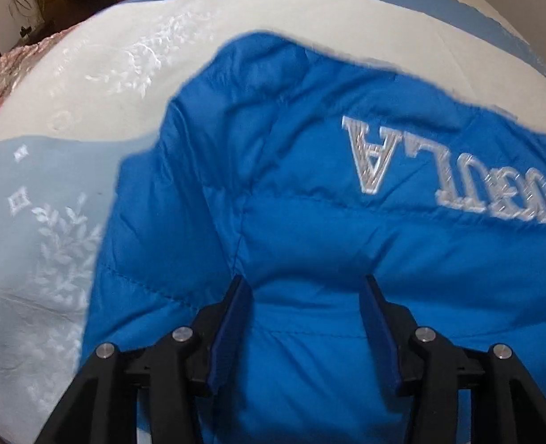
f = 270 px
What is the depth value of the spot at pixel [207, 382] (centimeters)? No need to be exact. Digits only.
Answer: 6
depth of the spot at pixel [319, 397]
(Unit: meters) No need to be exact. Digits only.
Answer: 0.10
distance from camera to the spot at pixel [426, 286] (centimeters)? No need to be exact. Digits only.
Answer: 13
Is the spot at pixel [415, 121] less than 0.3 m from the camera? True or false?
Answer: true
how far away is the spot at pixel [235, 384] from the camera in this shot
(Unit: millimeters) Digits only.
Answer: 104
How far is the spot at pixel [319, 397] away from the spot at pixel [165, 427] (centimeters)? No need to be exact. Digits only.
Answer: 8
